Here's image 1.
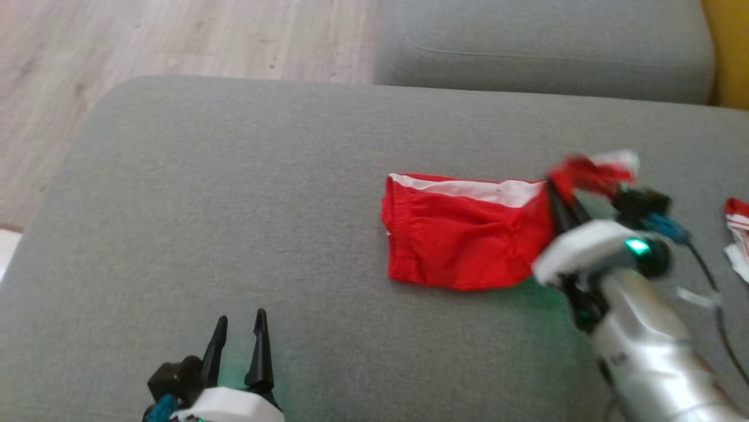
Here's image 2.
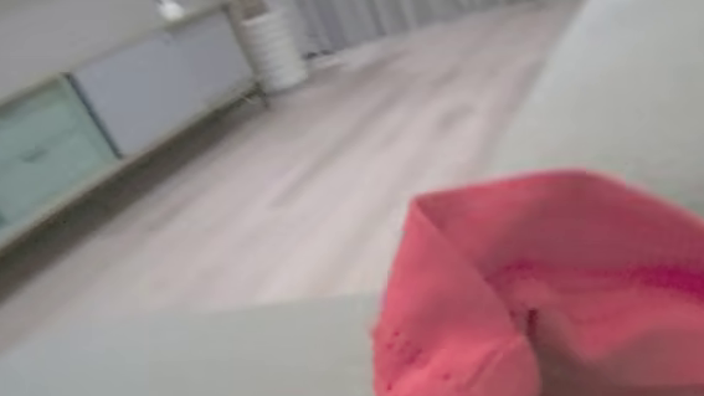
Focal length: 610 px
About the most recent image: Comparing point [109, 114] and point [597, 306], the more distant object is point [109, 114].
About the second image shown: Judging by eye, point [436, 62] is 9 ft from the camera.
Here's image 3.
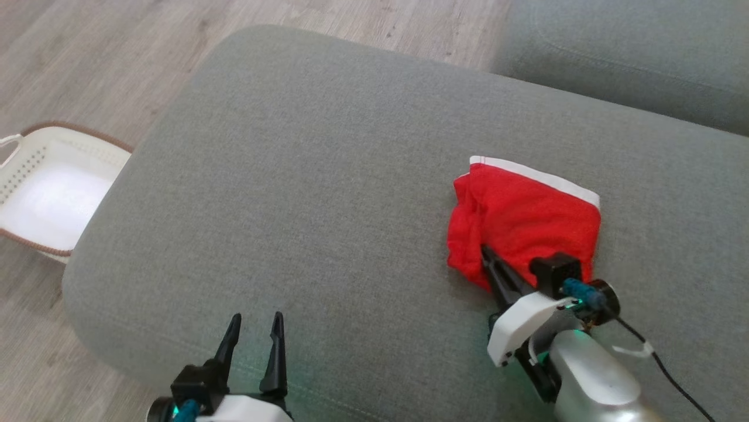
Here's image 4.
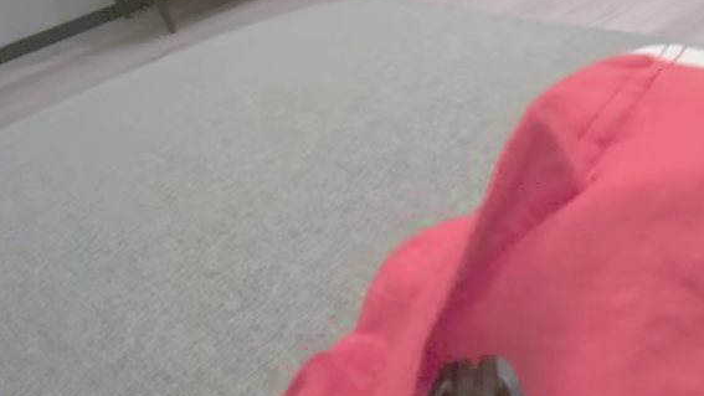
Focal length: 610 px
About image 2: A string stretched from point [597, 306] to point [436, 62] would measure 9 ft.
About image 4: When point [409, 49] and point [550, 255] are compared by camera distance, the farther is point [409, 49].
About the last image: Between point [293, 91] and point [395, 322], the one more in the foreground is point [395, 322].
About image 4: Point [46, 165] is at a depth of 1 ft.
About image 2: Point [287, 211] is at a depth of 6 ft.
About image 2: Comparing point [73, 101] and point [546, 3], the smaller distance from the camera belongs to point [73, 101].
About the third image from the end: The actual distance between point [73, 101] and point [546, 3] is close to 7 ft.
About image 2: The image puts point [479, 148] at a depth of 6 ft.
